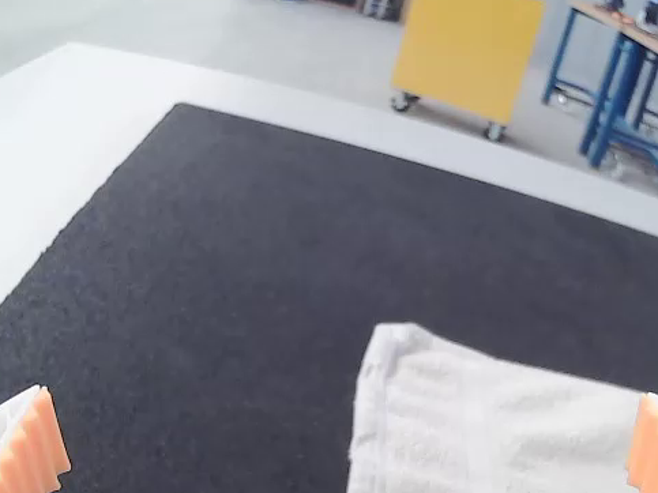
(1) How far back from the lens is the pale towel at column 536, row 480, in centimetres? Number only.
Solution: 41.6
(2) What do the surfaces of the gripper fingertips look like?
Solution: The orange fingertips have a ridged surface.
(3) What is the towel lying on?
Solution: a dark mat
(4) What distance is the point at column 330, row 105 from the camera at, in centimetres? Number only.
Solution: 101.2
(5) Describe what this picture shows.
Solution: A white towel lies on a dark mat on a white surface between orange gripper fingertips, with a yellow wheeled cabinet and a blue-legged workbench blurred in the background.
